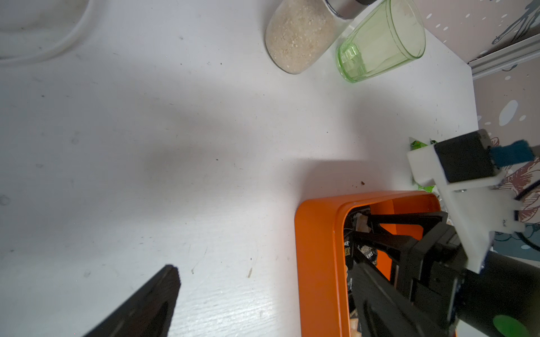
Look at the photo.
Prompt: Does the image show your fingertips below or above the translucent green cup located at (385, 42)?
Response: Below.

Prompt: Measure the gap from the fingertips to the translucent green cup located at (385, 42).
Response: 24.1 cm.

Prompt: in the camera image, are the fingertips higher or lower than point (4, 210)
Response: Lower.

